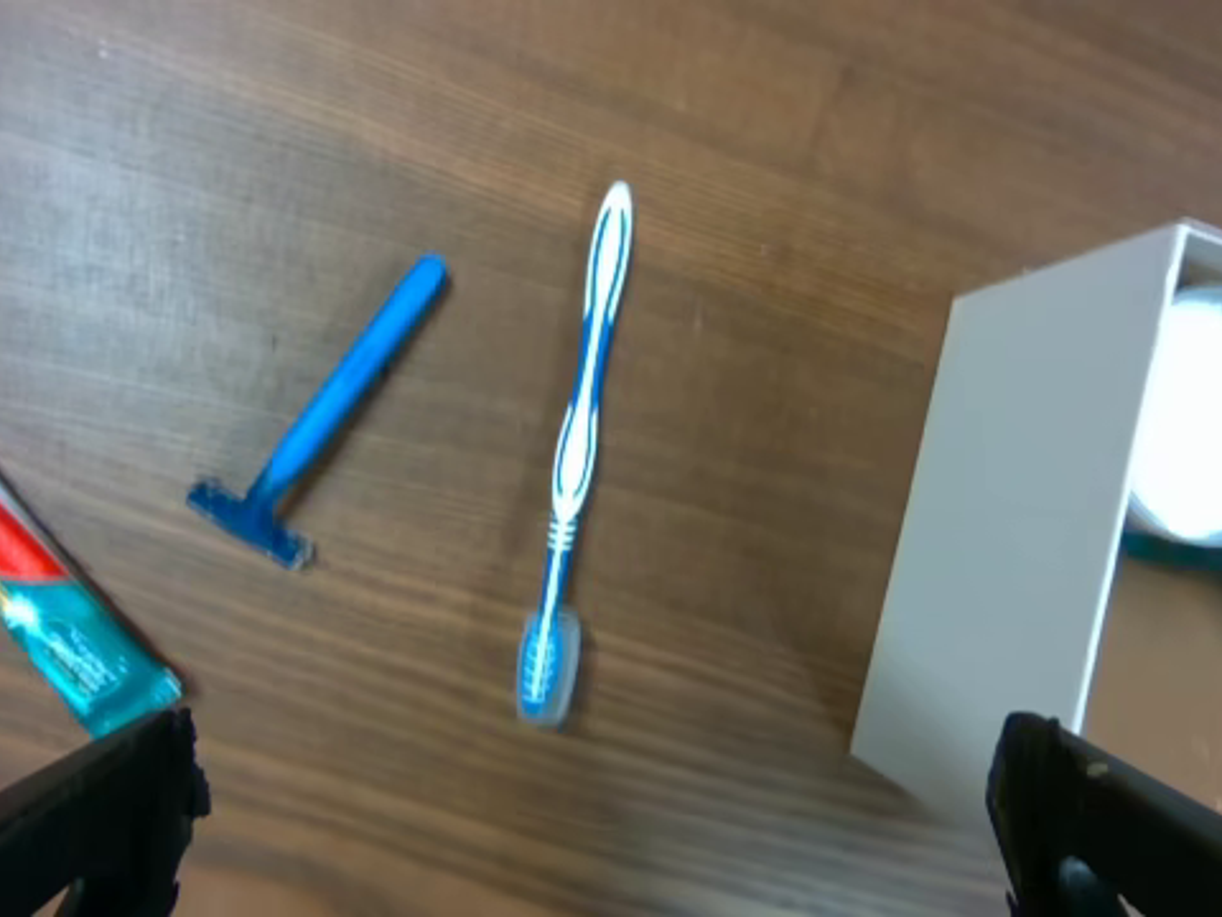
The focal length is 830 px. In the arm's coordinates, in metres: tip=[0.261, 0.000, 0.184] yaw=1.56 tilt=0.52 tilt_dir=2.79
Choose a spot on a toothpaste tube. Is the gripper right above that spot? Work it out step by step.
Toothpaste tube: at (108, 678)
Going straight down, the gripper lands at: (489, 574)
Gap right in the picture ≈ -0.119 m
Gap up in the picture ≈ -0.030 m
Picture right, in the arm's axes = (cos(yaw), sin(yaw)) = (cos(1.56), sin(1.56)) = (0.011, 1.000)
Picture up, in the arm's axes = (-sin(yaw), cos(yaw)) = (-1.000, 0.011)
Move = gap right * picture right + gap up * picture up = -0.119 * (0.011, 1.000) + (-0.030) * (-1.000, 0.011) = (0.029, -0.119) m
Target = tip + move = (0.261, 0.000) + (0.029, -0.119) = (0.290, -0.119) m
Length of the move = sqrt(0.029^2 + (-0.119)^2) = 0.122 m
Lined up (within 0.02 m)? 0.122 >= 0.02, so no
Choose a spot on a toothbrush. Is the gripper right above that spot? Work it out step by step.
Toothbrush: at (551, 648)
Going straight down, the gripper lands at: (489, 574)
Gap right in the picture ≈ 0.019 m
Gap up in the picture ≈ -0.022 m
Picture right, in the arm's axes = (cos(yaw), sin(yaw)) = (cos(1.56), sin(1.56)) = (0.011, 1.000)
Picture up, in the arm's axes = (-sin(yaw), cos(yaw)) = (-1.000, 0.011)
Move = gap right * picture right + gap up * picture up = 0.019 * (0.011, 1.000) + (-0.022) * (-1.000, 0.011) = (0.022, 0.019) m
Target = tip + move = (0.261, 0.000) + (0.022, 0.019) = (0.283, 0.019) m
Length of the move = sqrt(0.022^2 + 0.019^2) = 0.029 m
Lined up (within 0.02 m)? 0.029 >= 0.02, so no
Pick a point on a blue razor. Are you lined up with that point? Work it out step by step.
Blue razor: at (245, 513)
Going straight down, the gripper lands at: (489, 574)
Gap right in the picture ≈ -0.078 m
Gap up in the picture ≈ 0.022 m
Picture right, in the arm's axes = (cos(yaw), sin(yaw)) = (cos(1.56), sin(1.56)) = (0.011, 1.000)
Picture up, in the arm's axes = (-sin(yaw), cos(yaw)) = (-1.000, 0.011)
Move = gap right * picture right + gap up * picture up = -0.078 * (0.011, 1.000) + 0.022 * (-1.000, 0.011) = (-0.023, -0.078) m
Target = tip + move = (0.261, 0.000) + (-0.023, -0.078) = (0.238, -0.078) m
Length of the move = sqrt((-0.023)^2 + (-0.078)^2) = 0.081 m
Lined up (within 0.02 m)? 0.081 >= 0.02, so no
